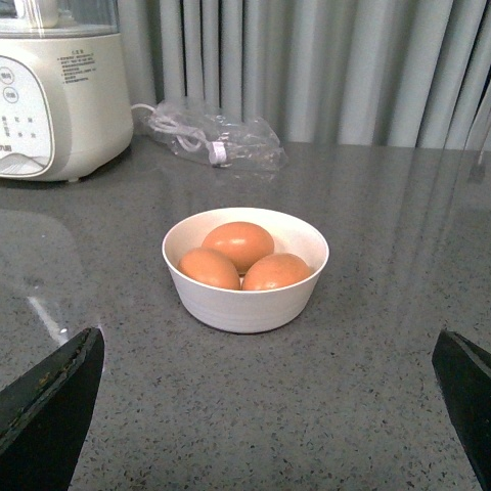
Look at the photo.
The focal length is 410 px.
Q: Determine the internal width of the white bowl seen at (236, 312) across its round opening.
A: approximately 11.0 centimetres
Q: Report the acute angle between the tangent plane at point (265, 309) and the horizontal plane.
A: approximately 75 degrees
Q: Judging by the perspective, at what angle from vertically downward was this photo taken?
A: approximately 60 degrees
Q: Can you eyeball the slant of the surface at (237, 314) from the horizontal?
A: approximately 76 degrees
